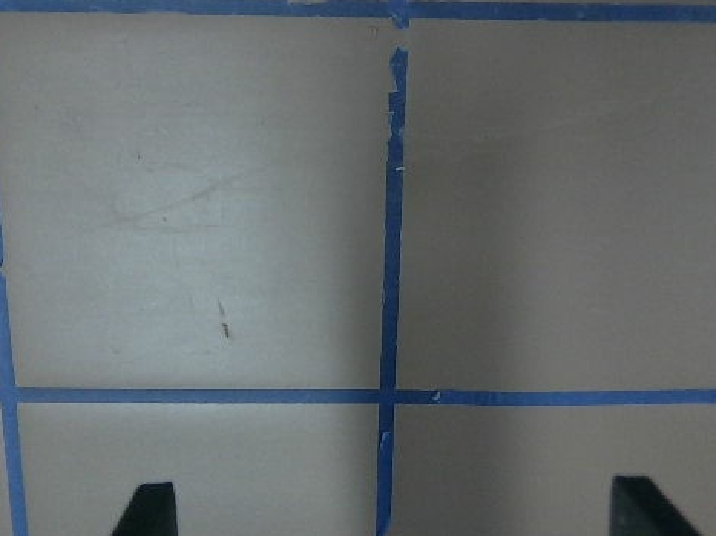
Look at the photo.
**Question:** Find the depth of pixel (x=393, y=402).
**Answer:** Pixel (x=393, y=402) sits about 46.9 cm away.

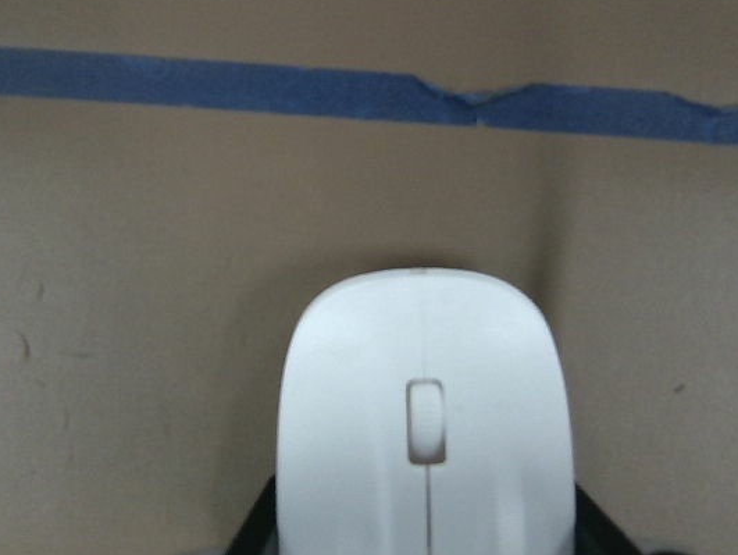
**Question:** Find the depth of pixel (x=21, y=171).
**Answer:** Pixel (x=21, y=171) sits about 13.9 cm away.

